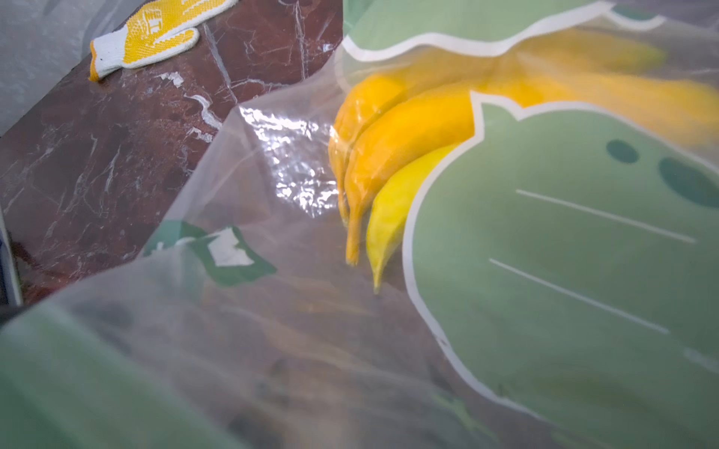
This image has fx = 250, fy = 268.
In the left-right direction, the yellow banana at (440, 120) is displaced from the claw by 3.9 cm right.
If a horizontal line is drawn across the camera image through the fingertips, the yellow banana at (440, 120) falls above it.
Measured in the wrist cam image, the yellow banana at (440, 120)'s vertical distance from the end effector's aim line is 7.7 cm up.
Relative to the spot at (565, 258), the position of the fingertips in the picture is lower.
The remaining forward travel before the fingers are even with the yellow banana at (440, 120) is 6.0 cm.
